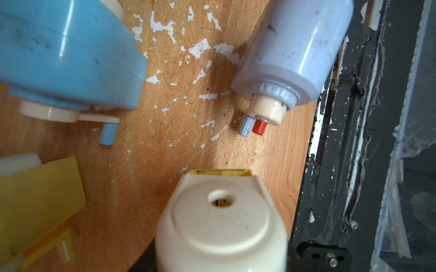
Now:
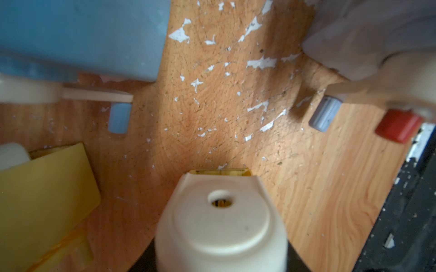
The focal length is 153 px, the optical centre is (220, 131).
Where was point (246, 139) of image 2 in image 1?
[202, 146]
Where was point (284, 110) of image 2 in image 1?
[225, 126]
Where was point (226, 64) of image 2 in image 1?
[185, 97]
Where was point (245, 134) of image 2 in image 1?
[200, 143]
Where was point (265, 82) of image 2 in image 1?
[212, 108]
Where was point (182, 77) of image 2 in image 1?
[155, 106]
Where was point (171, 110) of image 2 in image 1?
[147, 128]
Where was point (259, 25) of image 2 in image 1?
[205, 74]
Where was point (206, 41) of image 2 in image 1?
[171, 83]
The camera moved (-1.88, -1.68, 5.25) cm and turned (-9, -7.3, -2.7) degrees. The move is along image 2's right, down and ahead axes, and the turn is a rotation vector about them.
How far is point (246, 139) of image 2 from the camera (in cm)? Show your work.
Match in image 1: (202, 146)
Lens distortion: small
Without the rotation = (202, 146) rotated by (9, 7.3, 2.7) degrees = (222, 121)
Parallax in x = 222 - 246 = -24 px
Pixels from centre = 222 - 220 = 2 px
Depth = (focal length × move right - pixels from centre × move ahead) / parallax = (153 × (-1.88) - 2 × 5.25) / (-24) = (-287.64 - 10.5) / (-24) = -298.14 / (-24) = 12.4 cm
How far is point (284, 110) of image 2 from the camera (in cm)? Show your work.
Match in image 1: (225, 126)
Lens distortion: small
Without the rotation = (225, 126) rotated by (9, 7.3, 2.7) degrees = (246, 102)
Parallax in x = 246 - 284 = -38 px
Pixels from centre = 246 - 220 = 26 px
Depth = (focal length × move right - pixels from centre × move ahead) / parallax = (153 × (-1.88) - 26 × 5.25) / (-38) = (-287.64 - 136.5) / (-38) = -424.14 / (-38) = 11.2 cm
